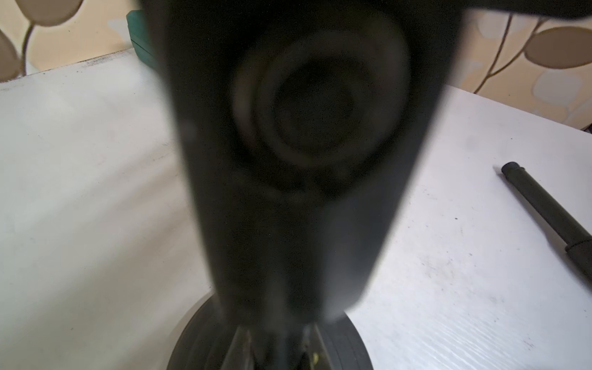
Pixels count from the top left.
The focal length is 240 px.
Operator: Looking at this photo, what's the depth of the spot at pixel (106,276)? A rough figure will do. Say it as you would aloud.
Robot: Fifteen centimetres
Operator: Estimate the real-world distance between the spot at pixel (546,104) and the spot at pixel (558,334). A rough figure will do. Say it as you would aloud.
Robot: Forty-eight centimetres
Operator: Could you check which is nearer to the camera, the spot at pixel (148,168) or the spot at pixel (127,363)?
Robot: The spot at pixel (127,363)
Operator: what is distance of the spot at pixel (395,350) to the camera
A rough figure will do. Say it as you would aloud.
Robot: Fifteen centimetres
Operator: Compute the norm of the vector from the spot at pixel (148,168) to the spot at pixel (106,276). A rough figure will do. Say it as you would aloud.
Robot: Ten centimetres
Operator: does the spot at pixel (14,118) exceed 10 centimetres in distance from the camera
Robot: Yes
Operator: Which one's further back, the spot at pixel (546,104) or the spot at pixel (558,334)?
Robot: The spot at pixel (546,104)
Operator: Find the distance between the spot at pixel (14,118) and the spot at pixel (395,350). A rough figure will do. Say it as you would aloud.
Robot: Forty centimetres
